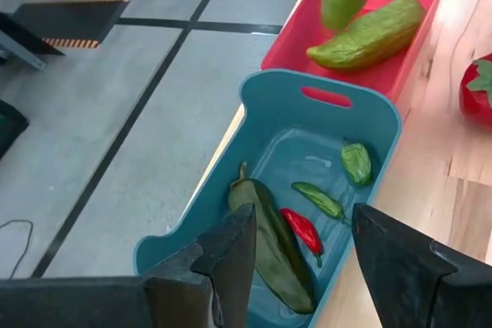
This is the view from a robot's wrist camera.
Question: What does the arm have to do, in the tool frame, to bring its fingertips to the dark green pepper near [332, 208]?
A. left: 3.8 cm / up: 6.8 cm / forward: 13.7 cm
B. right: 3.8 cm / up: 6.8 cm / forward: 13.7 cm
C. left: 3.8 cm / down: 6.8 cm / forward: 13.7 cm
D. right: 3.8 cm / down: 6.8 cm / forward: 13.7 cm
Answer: D

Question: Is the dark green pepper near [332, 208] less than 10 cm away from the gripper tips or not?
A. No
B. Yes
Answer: A

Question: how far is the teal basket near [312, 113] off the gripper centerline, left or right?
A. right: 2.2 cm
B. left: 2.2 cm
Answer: A

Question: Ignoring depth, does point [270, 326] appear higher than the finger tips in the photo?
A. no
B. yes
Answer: A

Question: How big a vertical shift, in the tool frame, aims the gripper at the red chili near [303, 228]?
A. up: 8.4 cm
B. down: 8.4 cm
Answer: B

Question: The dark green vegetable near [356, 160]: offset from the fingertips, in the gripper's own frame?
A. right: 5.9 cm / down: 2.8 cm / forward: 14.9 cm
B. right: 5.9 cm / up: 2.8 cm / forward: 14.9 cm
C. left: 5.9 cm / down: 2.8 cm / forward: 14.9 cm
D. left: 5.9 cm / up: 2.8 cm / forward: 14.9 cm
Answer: A

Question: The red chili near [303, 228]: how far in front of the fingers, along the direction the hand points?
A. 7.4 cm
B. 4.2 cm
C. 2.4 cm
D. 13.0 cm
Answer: D

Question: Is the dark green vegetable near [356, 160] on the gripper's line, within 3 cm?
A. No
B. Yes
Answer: A

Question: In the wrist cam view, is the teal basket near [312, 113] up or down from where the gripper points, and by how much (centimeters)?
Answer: up: 0.8 cm

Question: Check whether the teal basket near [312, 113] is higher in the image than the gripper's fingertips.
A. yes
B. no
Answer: A

